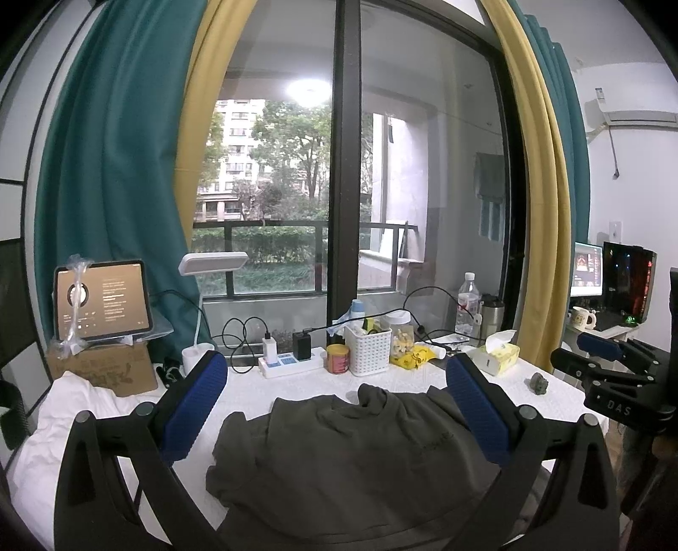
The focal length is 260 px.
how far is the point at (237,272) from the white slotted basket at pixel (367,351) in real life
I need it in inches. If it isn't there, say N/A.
15.3

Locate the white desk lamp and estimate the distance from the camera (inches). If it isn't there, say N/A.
(212,263), 16.8 inches

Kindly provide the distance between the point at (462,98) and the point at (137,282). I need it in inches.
48.5

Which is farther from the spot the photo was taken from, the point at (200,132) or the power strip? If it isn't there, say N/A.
power strip

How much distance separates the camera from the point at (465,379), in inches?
3.5

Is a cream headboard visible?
No.

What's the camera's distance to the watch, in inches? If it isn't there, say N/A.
N/A

